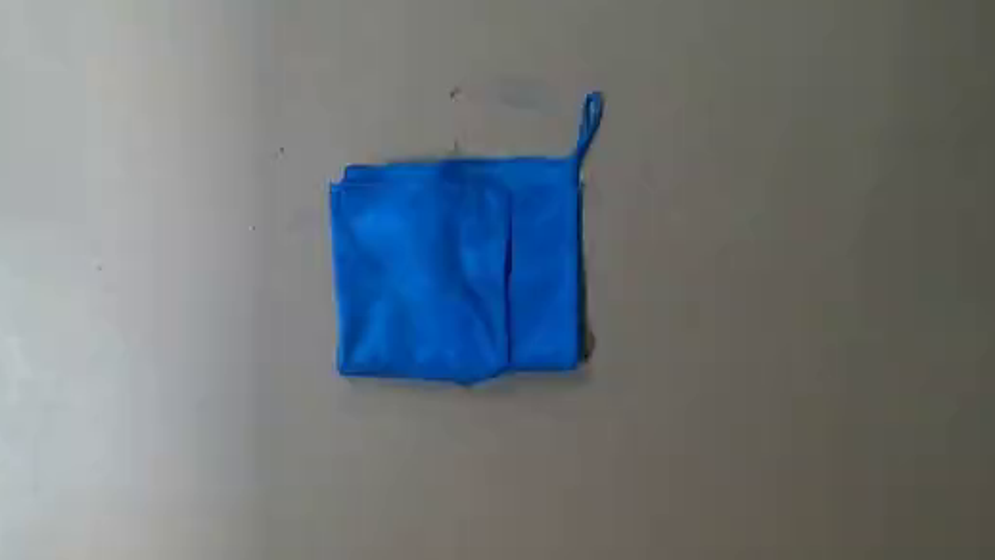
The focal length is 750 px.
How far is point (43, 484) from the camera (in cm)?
56.2
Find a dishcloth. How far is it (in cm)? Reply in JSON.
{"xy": [459, 269], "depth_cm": 50.8}
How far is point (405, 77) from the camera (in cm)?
49.5
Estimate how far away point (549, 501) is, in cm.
54.6
